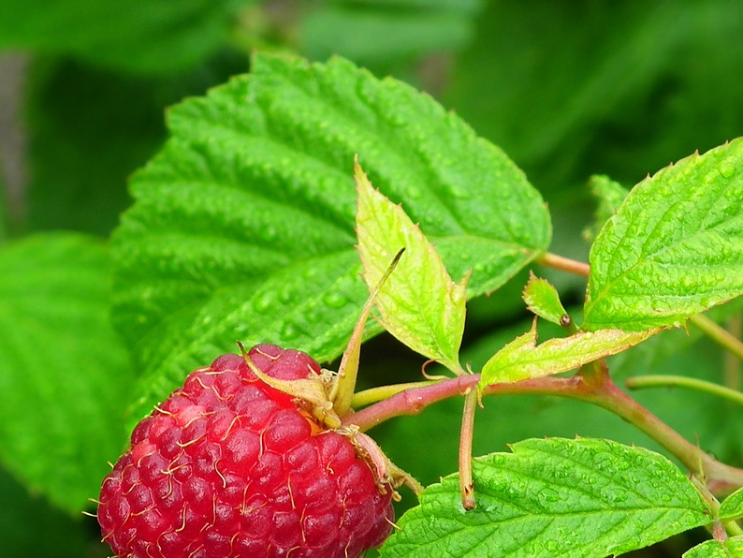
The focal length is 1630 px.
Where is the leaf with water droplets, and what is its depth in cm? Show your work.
Position in the image: (298, 212)
Edge pixels: (115, 281), (496, 148)
Apparent span = sqrt((496 - 115)^2 + (281 - 148)^2) = 404 px
Actual span ≈ 3.3 cm
Depth = focal length * actual span / apparent span = 1630 * 3.3 / 404 = 13.3 cm
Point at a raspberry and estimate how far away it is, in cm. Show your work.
Position in the image: (241, 491)
Edge pixels: (97, 517), (372, 463)
Apparent span = sqrt((372 - 97)^2 + (517 - 463)^2) = 280 px
Actual span ≈ 1.9 cm
Depth = focal length * actual span / apparent span = 1630 * 1.9 / 280 = 11.1 cm
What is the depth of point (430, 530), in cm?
11.0
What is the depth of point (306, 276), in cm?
13.1
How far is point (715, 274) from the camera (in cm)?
11.4
